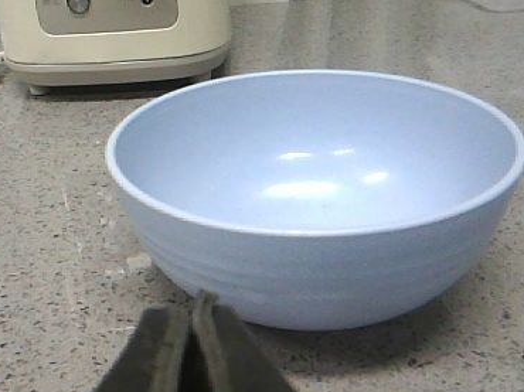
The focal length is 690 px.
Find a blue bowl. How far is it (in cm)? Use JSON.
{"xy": [325, 198], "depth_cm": 28.3}
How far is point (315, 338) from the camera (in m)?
0.225
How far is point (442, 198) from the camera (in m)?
0.253
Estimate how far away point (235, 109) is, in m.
0.288
